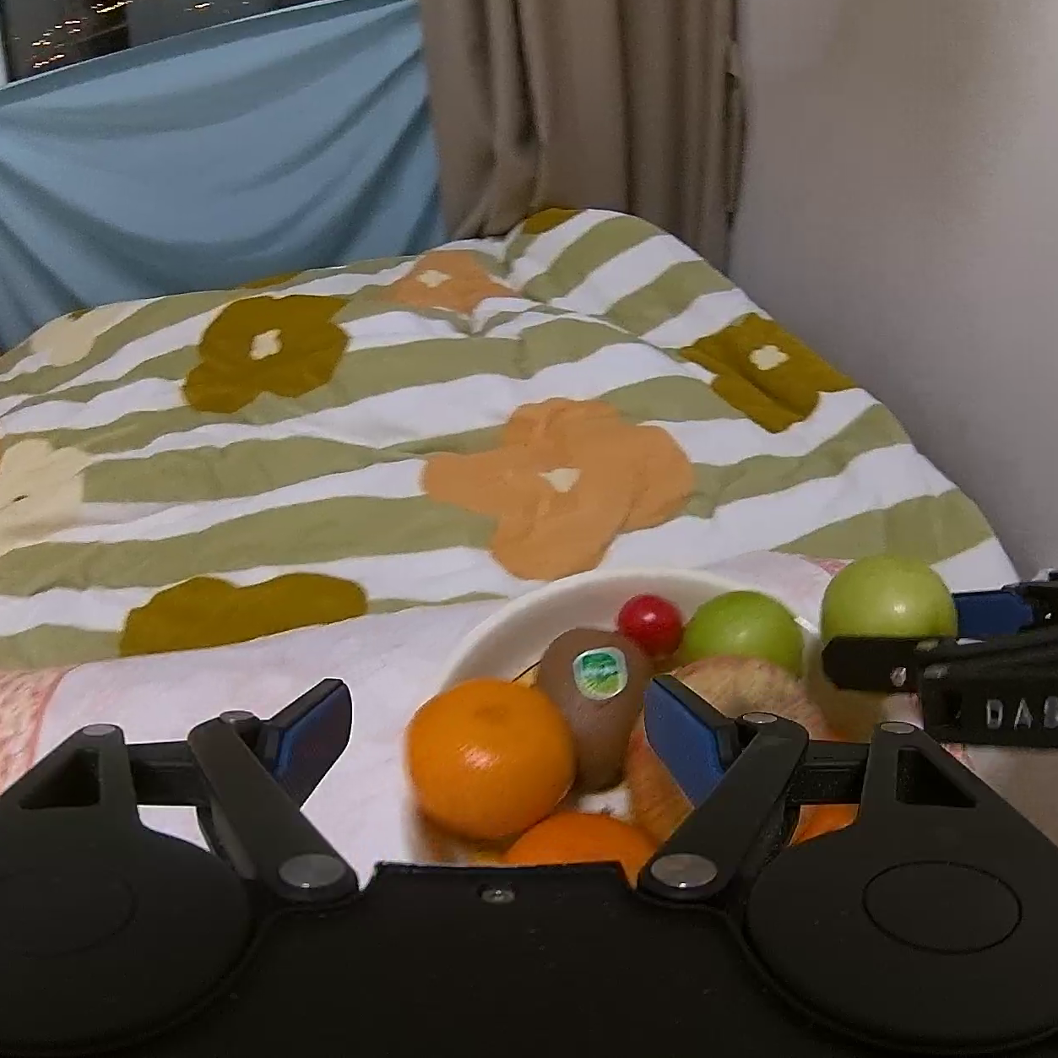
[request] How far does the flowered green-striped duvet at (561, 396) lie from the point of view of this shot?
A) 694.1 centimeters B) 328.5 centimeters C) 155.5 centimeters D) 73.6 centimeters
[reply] D
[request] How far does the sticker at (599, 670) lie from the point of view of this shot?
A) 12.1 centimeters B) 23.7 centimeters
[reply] B
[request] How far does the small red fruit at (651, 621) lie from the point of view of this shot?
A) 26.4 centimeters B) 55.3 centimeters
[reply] A
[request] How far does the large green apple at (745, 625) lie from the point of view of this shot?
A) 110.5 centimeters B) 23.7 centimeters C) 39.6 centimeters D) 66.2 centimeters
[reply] B
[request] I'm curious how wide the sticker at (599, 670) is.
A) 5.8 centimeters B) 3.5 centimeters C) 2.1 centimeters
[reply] C
